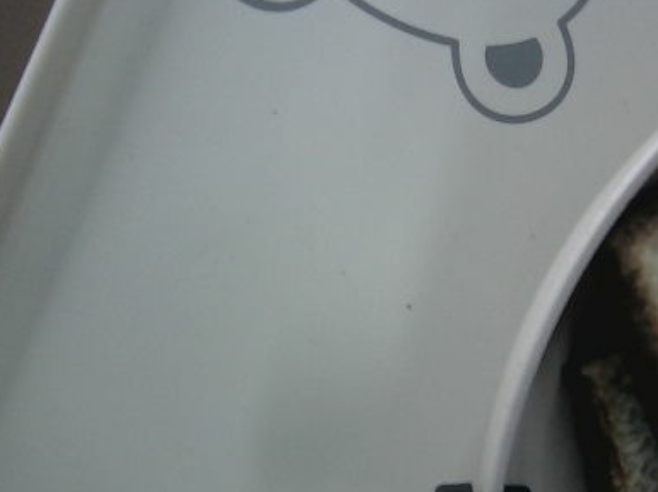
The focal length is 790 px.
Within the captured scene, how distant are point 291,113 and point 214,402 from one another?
7.1cm

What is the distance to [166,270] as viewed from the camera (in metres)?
0.19

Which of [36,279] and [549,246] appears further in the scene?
[549,246]

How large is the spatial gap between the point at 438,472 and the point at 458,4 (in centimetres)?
12.0

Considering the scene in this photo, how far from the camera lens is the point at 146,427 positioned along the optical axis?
19.0 centimetres

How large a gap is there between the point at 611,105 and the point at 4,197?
0.494ft

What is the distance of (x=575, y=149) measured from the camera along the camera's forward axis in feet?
0.68

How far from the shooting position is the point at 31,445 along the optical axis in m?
0.19

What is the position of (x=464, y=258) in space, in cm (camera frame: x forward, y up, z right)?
(20.2, -0.3, 3.5)

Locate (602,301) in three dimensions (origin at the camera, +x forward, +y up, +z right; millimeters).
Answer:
(156, -11, 55)

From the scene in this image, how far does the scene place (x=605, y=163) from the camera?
20.7 cm

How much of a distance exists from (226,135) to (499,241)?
74mm

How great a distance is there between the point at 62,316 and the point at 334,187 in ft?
0.23

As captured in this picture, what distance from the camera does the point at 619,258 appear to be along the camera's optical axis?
0.15 meters

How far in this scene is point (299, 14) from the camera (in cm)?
19.2

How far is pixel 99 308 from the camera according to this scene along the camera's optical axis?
187 mm

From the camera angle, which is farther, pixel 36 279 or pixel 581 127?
pixel 581 127

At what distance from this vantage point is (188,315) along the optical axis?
191 mm

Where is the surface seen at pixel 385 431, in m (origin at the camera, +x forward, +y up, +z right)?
(0.200, -0.047, 0.014)

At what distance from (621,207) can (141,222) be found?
107 mm
